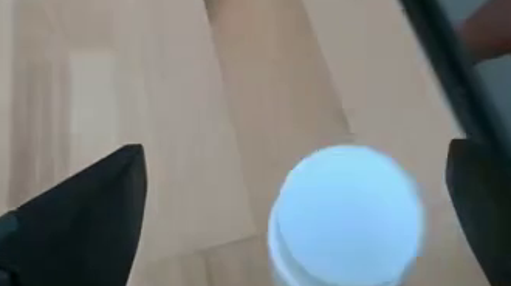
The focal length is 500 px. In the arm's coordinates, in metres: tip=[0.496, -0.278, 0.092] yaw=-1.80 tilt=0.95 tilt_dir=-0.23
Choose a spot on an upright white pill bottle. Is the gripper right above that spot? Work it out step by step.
Upright white pill bottle: pixel (344, 227)
Going straight down, the gripper lands at: (287, 188)
Error right in the image ≈ 0.013 m
Error up in the image ≈ -0.010 m
Image right, in the arm's axes = (cos(yaw), sin(yaw)) = (cos(-1.80), sin(-1.80)) = (-0.227, -0.974)
Image up, in the arm's axes = (-sin(yaw), cos(yaw)) = (0.974, -0.227)
Move = error right × image right + error up × image up = 0.013 × (-0.227, -0.974) + (-0.010) × (0.974, -0.227) = (-0.013, -0.010) m
Target = tip + move = (0.496, -0.278) + (-0.013, -0.010) = (0.483, -0.288) m
Distance to move = √((-0.013)² + (-0.010)²) = 0.016 m
Lined up (within 0.02 m)? 0.016 < 0.02, so yes
